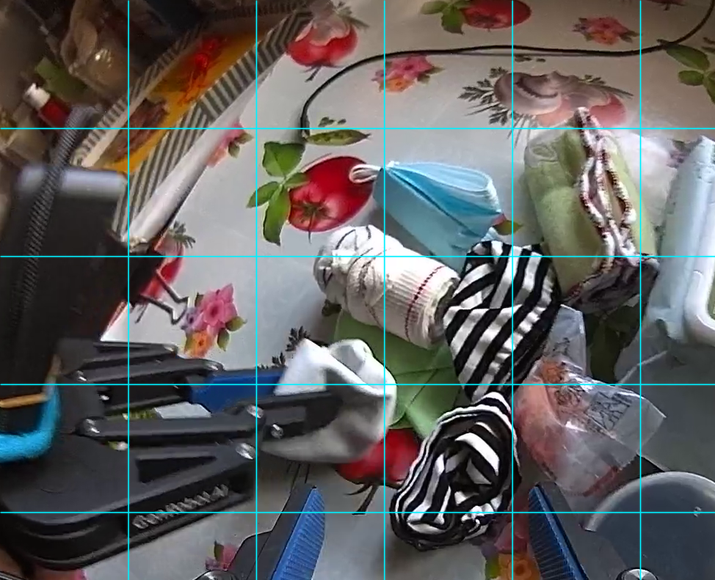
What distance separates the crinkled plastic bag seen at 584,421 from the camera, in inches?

6.2 inches.

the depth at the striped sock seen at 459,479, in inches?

7.0 inches.

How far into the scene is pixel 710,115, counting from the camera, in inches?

9.4 inches.

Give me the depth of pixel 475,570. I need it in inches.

7.0 inches.

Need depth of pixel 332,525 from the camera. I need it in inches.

8.4 inches.

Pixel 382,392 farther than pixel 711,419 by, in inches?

2.5 inches.

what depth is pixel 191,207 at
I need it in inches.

14.8 inches.

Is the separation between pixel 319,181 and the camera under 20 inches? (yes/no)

Yes.

